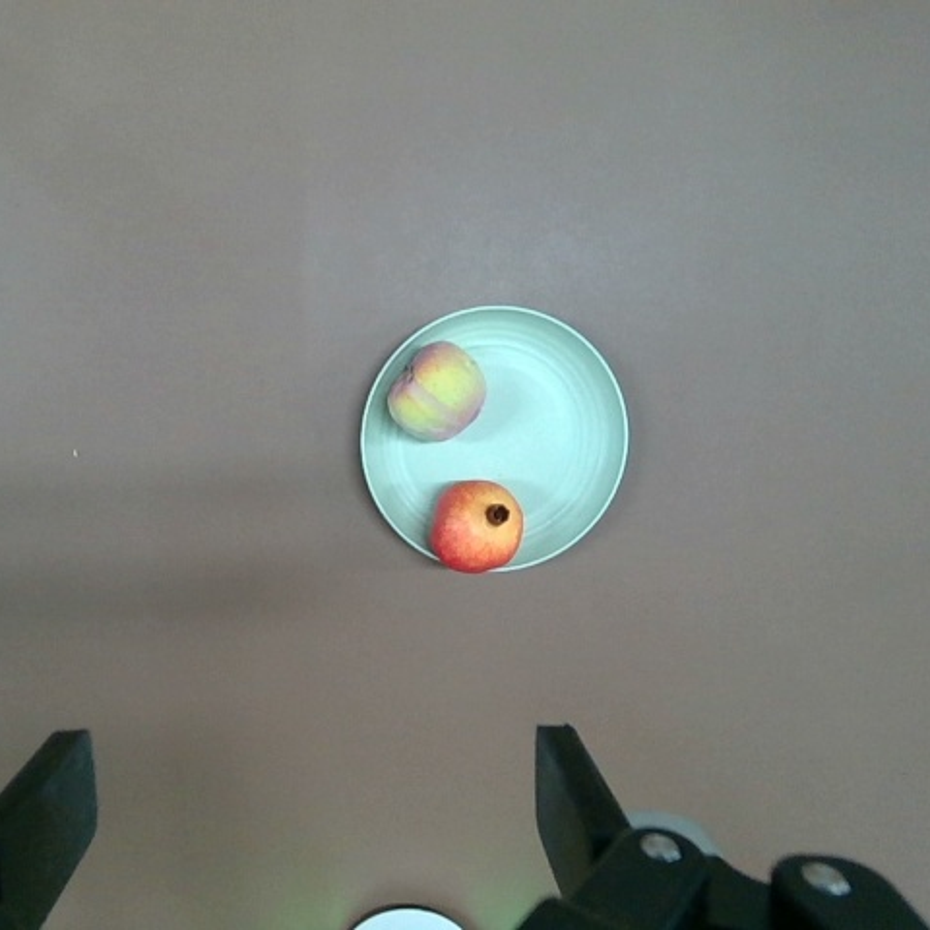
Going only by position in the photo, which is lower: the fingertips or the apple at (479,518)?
The fingertips.
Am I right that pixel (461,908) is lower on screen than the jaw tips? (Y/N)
Y.
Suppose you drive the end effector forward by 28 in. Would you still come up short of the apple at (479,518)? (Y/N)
N.
